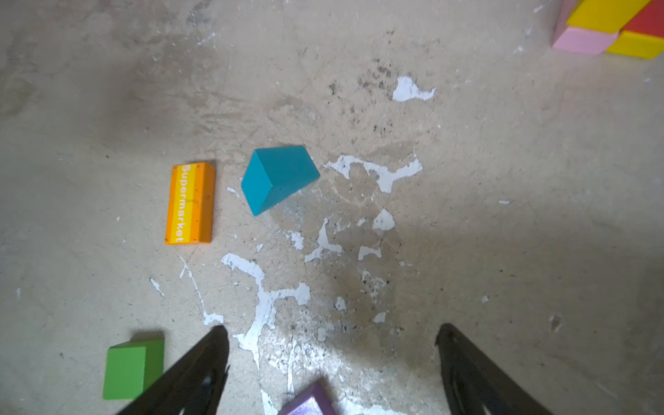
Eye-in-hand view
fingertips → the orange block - 5.5 inches.
